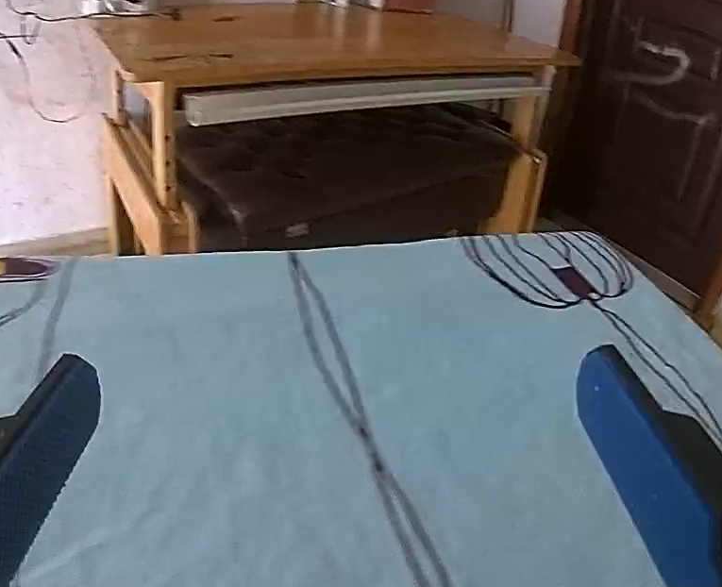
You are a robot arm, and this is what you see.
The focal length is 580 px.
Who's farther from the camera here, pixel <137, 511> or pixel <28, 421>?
Pixel <137, 511> is the more distant one.
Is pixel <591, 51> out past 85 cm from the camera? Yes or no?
Yes.
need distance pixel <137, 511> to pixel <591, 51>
My estimate is 207 cm.
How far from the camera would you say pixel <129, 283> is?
Estimated at 35 cm.
